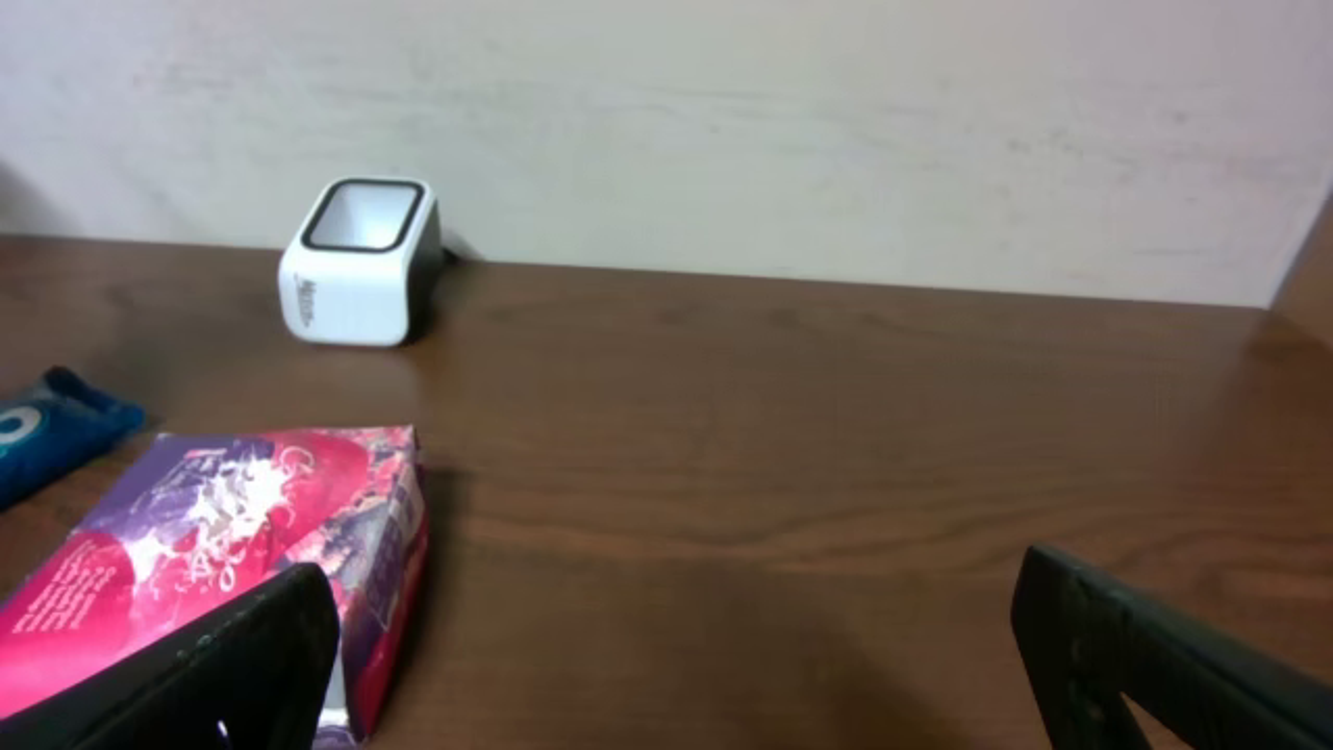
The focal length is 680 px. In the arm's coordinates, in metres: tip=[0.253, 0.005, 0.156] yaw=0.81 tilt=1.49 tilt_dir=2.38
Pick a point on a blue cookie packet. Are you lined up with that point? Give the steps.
Blue cookie packet: at (63, 423)
Going straight down, the gripper lands: below the image
Offset right in the image ≈ -0.306 m
Offset up in the image ≈ 0.221 m
Image right, in the arm's axes = (cos(yaw), sin(yaw)) = (cos(0.81), sin(0.81)) = (0.689, 0.724)
Image up, in the arm's axes = (-sin(yaw), cos(yaw)) = (-0.724, 0.689)
Move = offset right × image right + offset up × image up = -0.306 × (0.689, 0.724) + 0.221 × (-0.724, 0.689) = (-0.371, -0.069) m
Target = tip + move = (0.253, 0.005) + (-0.371, -0.069) = (-0.118, -0.064) m
Length of the move = √((-0.371)² + (-0.069)²) = 0.377 m
Lined up (within 0.02 m)? 0.377 ≥ 0.02, so no
